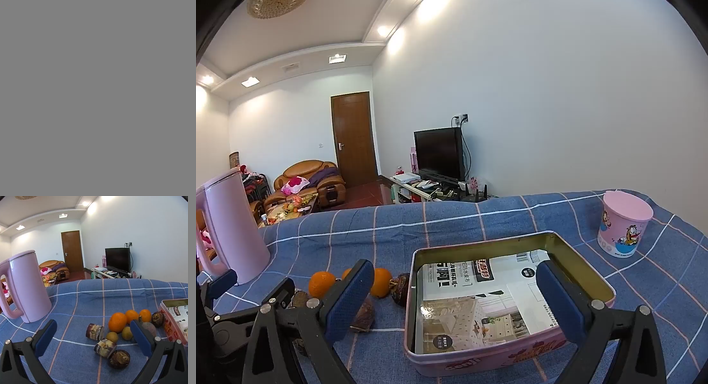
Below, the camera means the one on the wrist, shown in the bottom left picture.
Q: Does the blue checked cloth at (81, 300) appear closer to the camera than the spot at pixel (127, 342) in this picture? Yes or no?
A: No.
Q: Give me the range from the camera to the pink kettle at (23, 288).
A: 0.189 m.
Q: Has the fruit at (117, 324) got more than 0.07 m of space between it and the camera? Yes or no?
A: Yes.
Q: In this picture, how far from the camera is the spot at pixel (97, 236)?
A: 2.373 m.
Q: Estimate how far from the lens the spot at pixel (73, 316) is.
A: 0.242 m.
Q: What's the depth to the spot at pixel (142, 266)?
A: 1.289 m.
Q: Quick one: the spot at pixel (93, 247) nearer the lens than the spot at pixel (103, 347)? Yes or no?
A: No.
